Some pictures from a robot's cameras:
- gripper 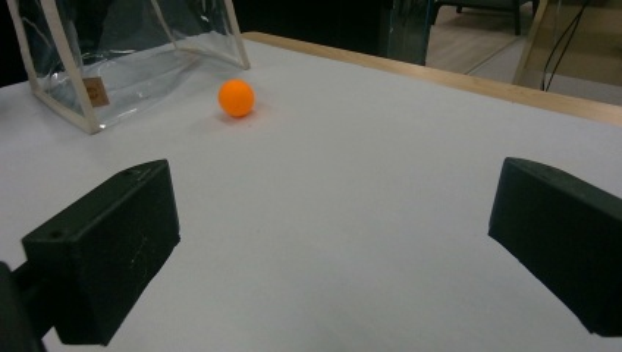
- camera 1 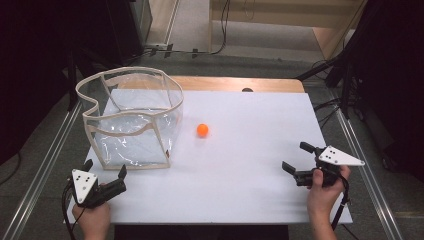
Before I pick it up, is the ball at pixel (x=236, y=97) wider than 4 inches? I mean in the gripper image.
No.
